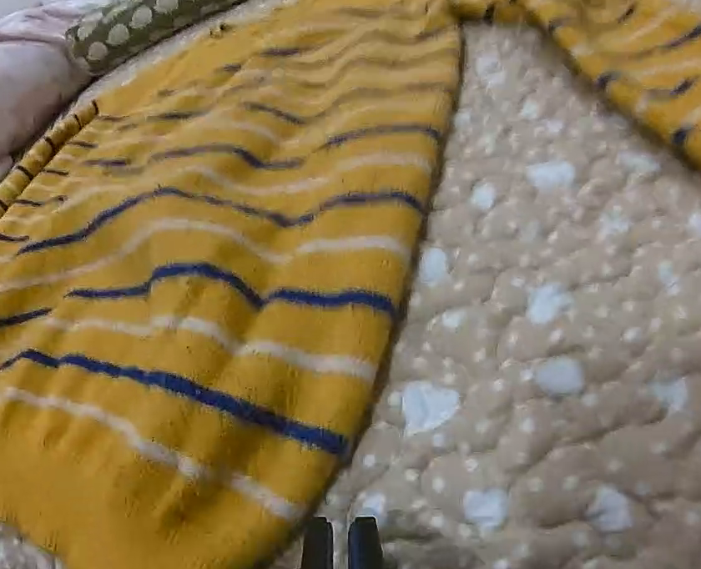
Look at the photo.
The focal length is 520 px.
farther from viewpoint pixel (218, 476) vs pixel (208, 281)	Pixel (208, 281)
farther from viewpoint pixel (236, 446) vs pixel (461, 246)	Pixel (461, 246)
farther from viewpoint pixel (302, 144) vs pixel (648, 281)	Pixel (302, 144)
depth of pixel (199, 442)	14.0 cm
